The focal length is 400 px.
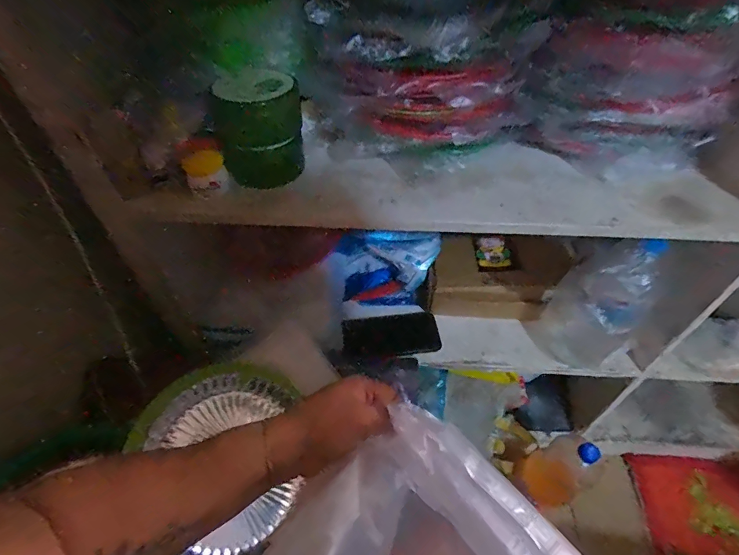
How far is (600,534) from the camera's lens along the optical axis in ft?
2.828

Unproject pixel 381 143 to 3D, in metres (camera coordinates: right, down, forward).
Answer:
(0.015, -0.166, 0.503)

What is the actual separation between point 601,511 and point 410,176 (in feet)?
2.805

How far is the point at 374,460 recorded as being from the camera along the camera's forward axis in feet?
1.224

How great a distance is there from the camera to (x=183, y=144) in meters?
0.451

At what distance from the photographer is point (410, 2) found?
406 millimetres

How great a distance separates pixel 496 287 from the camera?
2.247ft

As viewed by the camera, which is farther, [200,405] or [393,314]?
[393,314]

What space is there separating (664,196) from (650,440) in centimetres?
65.2

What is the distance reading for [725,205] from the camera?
467 mm

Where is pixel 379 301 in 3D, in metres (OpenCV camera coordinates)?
(0.018, 0.044, 0.745)

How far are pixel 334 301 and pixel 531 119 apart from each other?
0.419 meters

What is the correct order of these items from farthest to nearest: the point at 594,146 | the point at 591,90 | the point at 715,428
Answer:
the point at 715,428, the point at 594,146, the point at 591,90

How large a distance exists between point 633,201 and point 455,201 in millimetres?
207

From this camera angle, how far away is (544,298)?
67.2 cm

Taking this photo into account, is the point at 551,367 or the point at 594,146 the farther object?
the point at 551,367

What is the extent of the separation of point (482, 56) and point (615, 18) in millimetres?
130

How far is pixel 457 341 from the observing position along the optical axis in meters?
0.726

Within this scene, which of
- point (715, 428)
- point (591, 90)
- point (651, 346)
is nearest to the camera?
point (591, 90)

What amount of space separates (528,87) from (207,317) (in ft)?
1.789

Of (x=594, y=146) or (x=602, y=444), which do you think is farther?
(x=602, y=444)

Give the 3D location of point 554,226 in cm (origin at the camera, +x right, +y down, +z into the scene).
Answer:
(20.8, -5.7, 45.5)

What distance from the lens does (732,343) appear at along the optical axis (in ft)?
2.294
